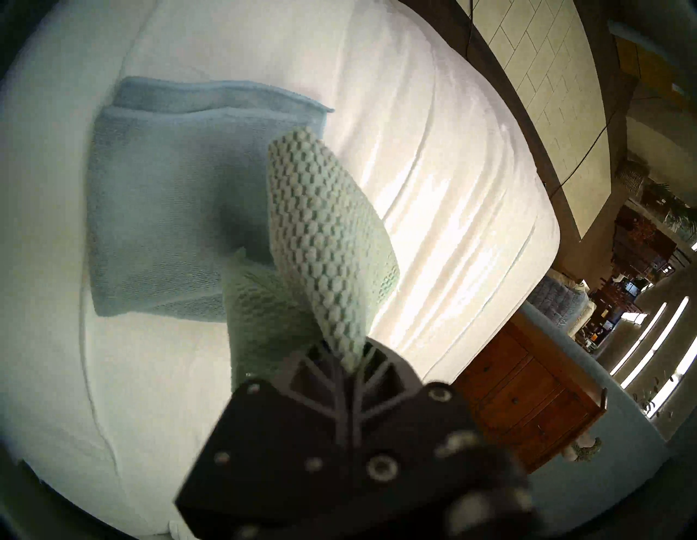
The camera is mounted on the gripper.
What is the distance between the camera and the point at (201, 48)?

121mm

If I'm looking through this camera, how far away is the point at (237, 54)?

133mm

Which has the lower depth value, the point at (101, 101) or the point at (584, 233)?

the point at (101, 101)

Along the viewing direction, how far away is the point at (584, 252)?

3508mm

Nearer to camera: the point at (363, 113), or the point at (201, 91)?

the point at (201, 91)

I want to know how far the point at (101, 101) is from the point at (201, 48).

62mm

